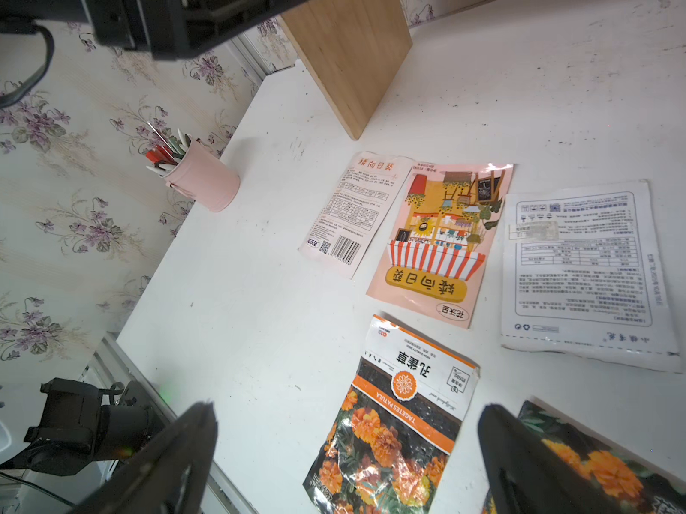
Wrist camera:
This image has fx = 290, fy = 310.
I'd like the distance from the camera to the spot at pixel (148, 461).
7.0 centimeters from the camera.
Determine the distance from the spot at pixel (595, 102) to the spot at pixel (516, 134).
Estimated: 7.2 centimeters.
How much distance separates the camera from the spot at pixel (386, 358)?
About 29.5 centimeters.
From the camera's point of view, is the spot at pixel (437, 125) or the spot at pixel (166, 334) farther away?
Looks like the spot at pixel (166, 334).
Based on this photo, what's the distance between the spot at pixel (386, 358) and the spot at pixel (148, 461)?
Roughly 24.8 centimeters in a straight line.
